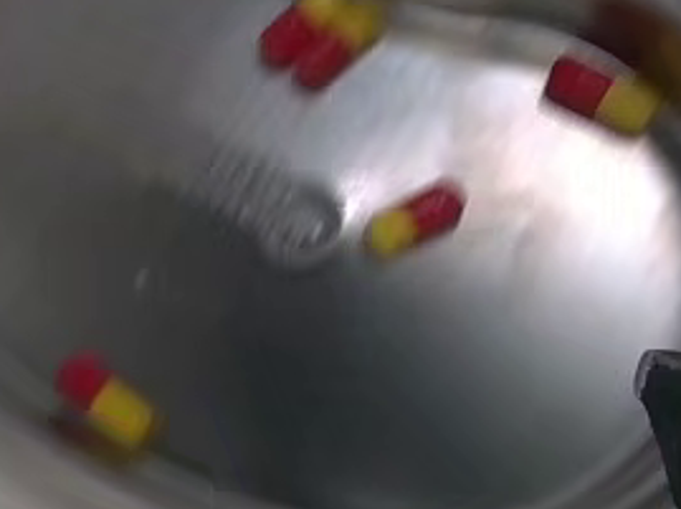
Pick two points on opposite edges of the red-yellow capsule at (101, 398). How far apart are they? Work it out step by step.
Physical size ≈ 2.2 cm
Edge pixels: (64, 363), (147, 441)
Apparent size = sqrt((147 - 64)^2 + (441 - 363)^2) = 114 px
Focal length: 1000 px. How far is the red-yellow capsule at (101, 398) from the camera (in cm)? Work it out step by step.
Depth = focal length * physical size / apparent size = 1000 * 2.2 / 114 = 19.3 cm
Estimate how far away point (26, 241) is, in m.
0.199
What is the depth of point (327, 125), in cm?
19.0
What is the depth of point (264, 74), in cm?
19.5
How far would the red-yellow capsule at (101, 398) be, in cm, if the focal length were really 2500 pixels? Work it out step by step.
Depth = focal length * physical size / apparent size = 2500 * 2.2 / 114 = 48.2 cm
